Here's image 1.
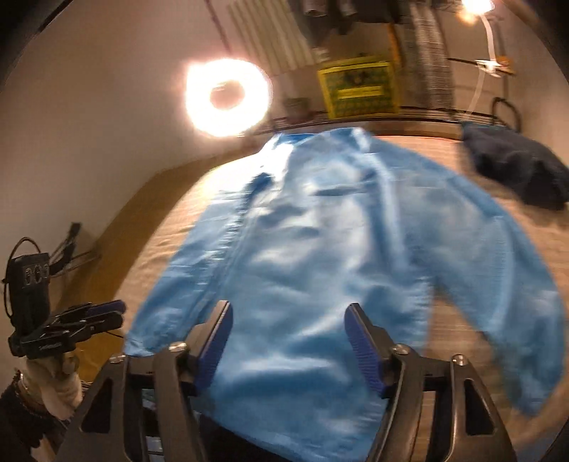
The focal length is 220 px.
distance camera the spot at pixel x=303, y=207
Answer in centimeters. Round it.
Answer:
I'd say 37 centimeters.
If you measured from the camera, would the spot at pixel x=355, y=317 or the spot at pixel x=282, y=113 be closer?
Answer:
The spot at pixel x=355, y=317 is closer to the camera.
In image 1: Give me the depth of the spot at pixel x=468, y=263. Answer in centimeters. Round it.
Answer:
Around 19 centimeters.
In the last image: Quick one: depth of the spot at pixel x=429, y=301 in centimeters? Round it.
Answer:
It's roughly 19 centimeters from the lens.
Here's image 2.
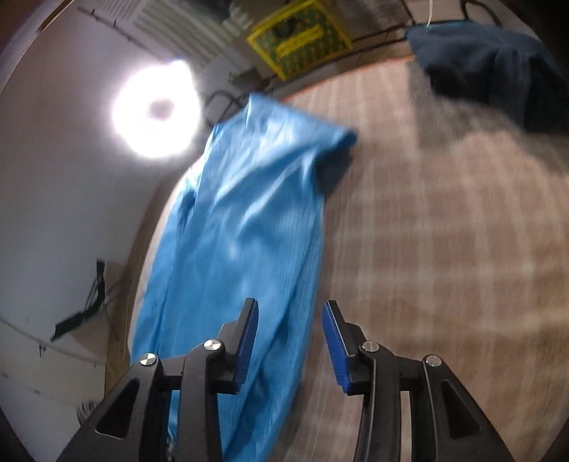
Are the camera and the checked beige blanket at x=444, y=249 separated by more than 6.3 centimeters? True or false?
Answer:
True
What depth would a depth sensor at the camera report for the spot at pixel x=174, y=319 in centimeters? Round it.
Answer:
About 29 centimeters from the camera.
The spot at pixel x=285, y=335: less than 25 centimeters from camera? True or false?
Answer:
True
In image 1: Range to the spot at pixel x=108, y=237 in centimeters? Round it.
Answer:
Somewhere near 165 centimeters.
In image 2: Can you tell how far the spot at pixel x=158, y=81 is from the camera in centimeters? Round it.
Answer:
I'd say 46 centimeters.
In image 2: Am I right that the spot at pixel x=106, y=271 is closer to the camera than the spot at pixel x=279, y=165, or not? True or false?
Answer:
False
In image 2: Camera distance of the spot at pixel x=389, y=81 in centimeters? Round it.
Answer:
Estimated at 23 centimeters.
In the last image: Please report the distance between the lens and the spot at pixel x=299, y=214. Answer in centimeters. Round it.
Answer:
Approximately 21 centimeters.
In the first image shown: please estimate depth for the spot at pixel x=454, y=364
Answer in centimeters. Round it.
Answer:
The camera is 5 centimeters from the spot at pixel x=454, y=364.
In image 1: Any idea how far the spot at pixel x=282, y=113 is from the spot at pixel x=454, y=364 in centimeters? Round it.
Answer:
Best guess: 131 centimeters.
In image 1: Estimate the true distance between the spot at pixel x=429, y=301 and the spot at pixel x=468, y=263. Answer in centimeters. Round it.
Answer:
Estimated: 8 centimeters.
